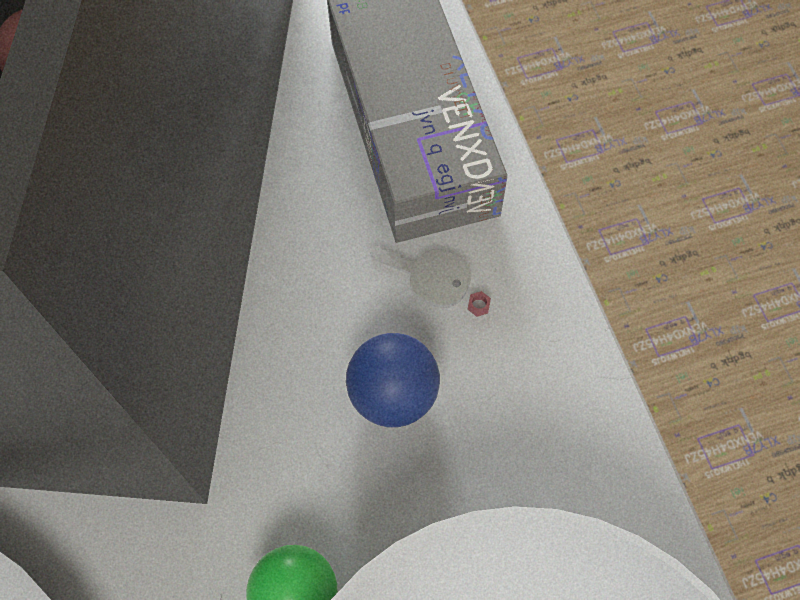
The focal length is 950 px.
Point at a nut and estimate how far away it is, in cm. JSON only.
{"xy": [479, 297], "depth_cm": 43.6}
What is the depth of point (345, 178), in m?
0.47
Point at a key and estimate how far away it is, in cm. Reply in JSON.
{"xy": [431, 275], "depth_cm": 44.0}
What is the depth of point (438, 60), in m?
0.45
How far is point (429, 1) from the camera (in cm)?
46.4
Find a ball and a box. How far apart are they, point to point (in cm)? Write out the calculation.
Ball: at (392, 380), depth ≈ 38.1 cm
Box: at (417, 115), depth ≈ 43.6 cm
Difference in the image plane ≈ 11.7 cm
Depth difference = 43.6 - 38.1 = 5.5 cm
Distance = √(difference in the image plane² + depth difference²) = √(11.7² + 5.5²) = 12.9 cm
